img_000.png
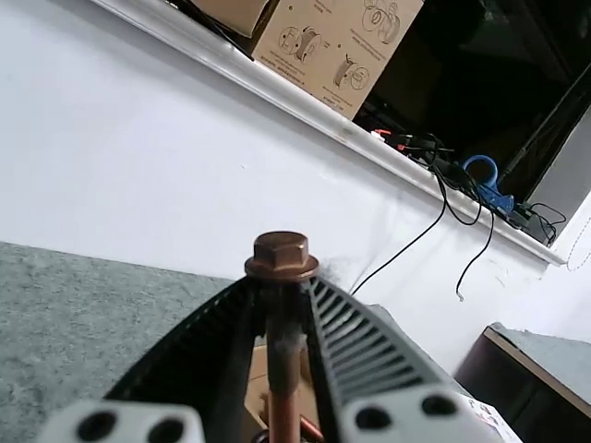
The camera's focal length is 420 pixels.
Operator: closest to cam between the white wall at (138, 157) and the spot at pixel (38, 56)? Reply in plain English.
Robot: The spot at pixel (38, 56), by the look of it.
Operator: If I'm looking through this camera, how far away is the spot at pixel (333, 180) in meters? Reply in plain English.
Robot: Looks like 0.596 metres.
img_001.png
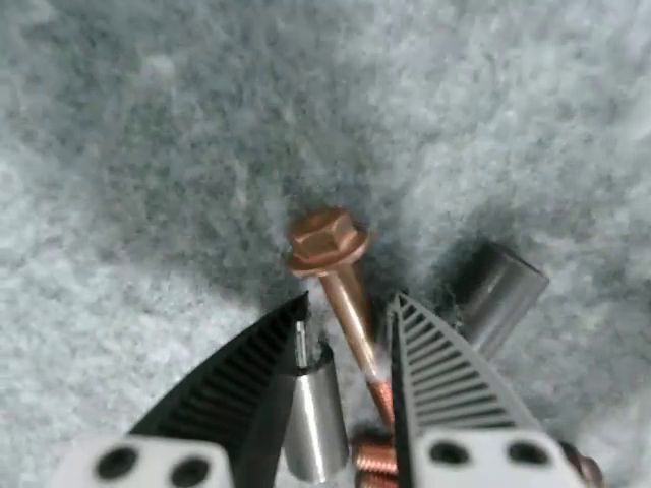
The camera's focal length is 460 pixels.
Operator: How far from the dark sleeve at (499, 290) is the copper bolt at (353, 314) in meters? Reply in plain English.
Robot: They're about 0.036 metres apart.
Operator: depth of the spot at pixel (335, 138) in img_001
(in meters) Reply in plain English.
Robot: About 0.108 metres.
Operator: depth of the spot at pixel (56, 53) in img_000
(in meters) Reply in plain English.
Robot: It's 0.354 metres away.
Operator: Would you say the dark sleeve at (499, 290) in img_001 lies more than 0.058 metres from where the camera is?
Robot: yes
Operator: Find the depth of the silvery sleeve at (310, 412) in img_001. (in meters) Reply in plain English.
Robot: The depth is 0.113 metres.
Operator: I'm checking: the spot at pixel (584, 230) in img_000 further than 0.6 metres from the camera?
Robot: yes
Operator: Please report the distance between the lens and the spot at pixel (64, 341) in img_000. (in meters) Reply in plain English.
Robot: It's 0.323 metres away.
